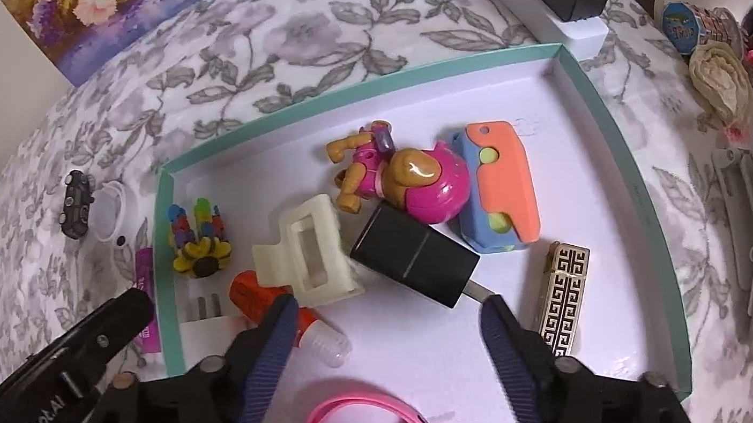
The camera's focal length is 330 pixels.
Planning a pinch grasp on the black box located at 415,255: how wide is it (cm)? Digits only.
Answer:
2.7
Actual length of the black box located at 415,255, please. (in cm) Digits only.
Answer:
5.1
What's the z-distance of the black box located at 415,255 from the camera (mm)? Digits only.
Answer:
138
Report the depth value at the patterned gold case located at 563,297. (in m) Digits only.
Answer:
0.142
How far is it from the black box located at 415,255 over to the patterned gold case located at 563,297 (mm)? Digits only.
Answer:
79
